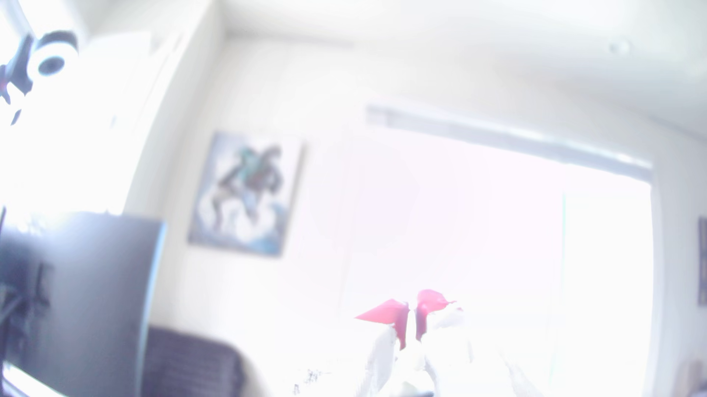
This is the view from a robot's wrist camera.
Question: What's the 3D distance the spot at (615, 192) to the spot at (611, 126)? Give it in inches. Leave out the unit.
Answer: 14.2

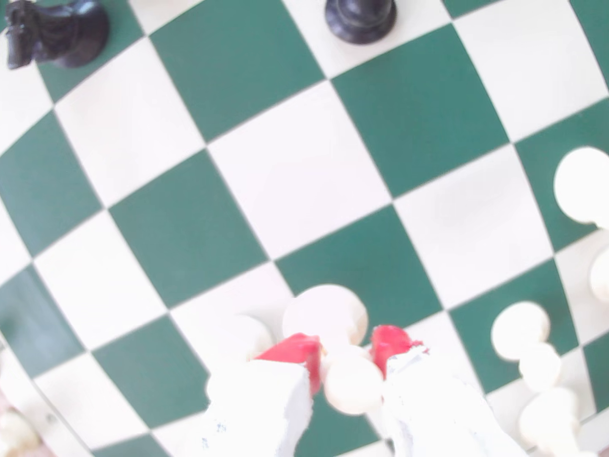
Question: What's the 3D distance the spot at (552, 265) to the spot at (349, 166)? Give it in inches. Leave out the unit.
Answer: 2.6

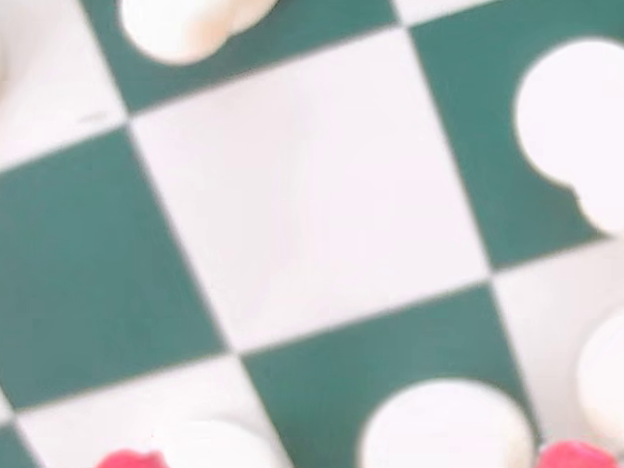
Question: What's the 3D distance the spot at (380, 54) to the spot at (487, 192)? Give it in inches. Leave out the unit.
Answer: 0.9

